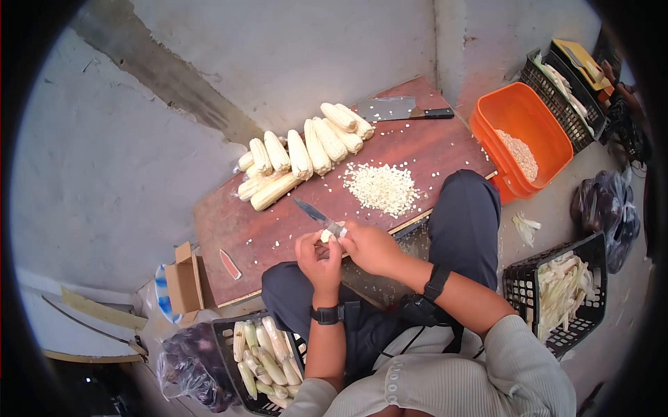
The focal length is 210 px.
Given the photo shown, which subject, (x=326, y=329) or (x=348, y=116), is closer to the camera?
(x=326, y=329)

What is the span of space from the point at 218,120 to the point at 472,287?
672mm

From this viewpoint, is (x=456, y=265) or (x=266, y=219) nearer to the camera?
(x=456, y=265)

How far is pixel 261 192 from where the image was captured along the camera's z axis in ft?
1.910

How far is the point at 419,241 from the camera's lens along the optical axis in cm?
74.7

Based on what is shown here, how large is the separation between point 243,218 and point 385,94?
60.4 cm

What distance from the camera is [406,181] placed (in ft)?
1.720

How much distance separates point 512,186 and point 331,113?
55.7 centimetres

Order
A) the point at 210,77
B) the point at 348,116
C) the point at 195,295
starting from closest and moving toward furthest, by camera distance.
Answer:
the point at 210,77 → the point at 348,116 → the point at 195,295

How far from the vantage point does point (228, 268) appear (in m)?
0.607

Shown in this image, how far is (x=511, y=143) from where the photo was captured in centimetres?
60.5

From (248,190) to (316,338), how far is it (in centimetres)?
44.3

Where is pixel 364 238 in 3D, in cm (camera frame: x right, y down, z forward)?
(4.9, 4.5, 33.3)

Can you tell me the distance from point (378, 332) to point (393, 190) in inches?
13.67

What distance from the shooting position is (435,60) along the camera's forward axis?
1.772ft

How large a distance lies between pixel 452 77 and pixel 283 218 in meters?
0.726

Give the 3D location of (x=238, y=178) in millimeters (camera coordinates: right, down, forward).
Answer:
(-328, -107, 677)

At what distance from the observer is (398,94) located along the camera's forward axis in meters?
0.589

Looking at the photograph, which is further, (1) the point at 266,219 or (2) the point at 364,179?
(1) the point at 266,219

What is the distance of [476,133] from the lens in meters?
0.488

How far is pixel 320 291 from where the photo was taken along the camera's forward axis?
0.366 m

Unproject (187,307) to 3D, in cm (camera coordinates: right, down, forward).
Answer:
(-70.2, 47.0, 76.2)

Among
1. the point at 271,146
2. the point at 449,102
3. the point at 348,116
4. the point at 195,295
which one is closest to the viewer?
the point at 348,116
